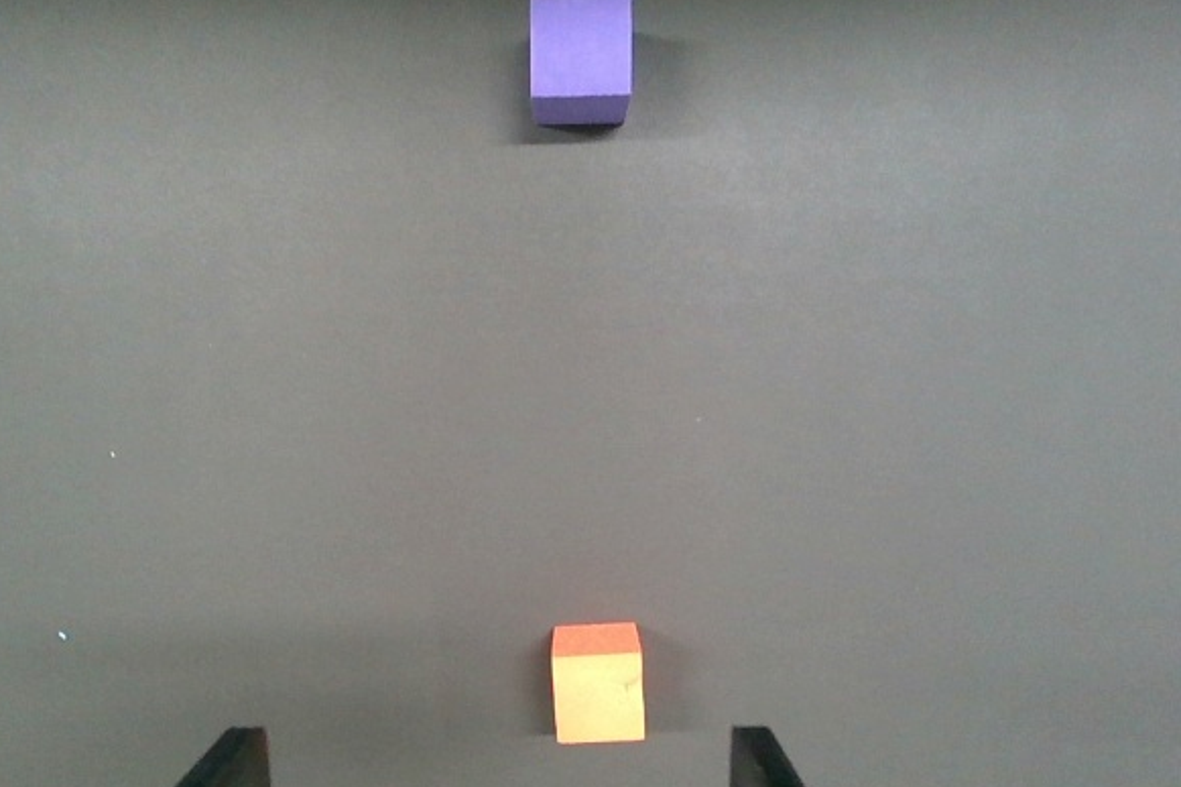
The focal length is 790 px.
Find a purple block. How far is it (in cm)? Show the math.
Pixel: (582, 31)
Endpoints: (531, 57), (631, 57)
Size in the image = 631 - 531 = 100 px
Actual size ~ 6.1 cm
Distance = focal length * actual size / size in the image = 790 * 6.1 / 100 = 48.2 cm
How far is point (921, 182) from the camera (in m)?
0.530
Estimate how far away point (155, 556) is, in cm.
59.8
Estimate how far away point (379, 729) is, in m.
0.611
